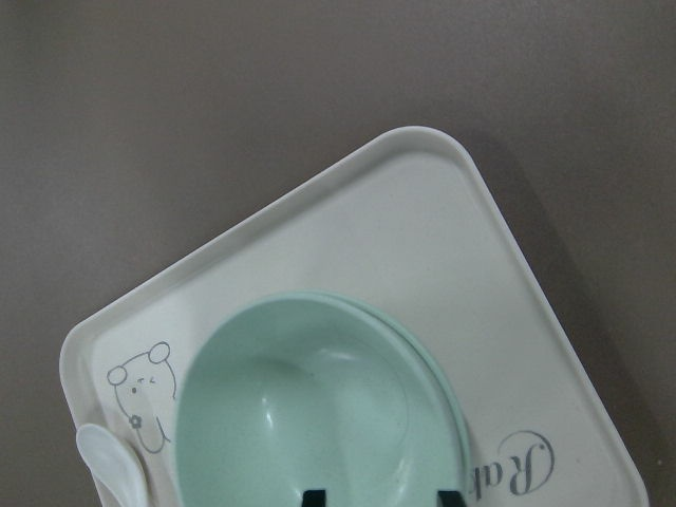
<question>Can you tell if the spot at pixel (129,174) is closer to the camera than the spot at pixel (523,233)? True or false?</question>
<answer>false</answer>
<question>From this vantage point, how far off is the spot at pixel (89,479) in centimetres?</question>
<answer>32.8 cm</answer>
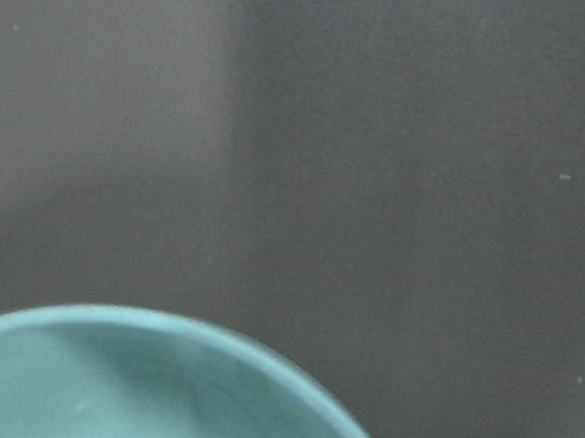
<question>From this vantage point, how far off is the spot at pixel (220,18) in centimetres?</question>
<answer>17.4 cm</answer>
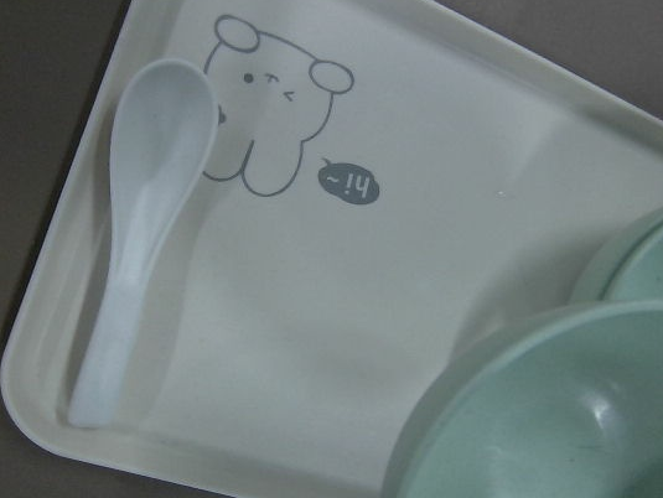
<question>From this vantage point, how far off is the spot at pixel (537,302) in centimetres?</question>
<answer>27.1 cm</answer>
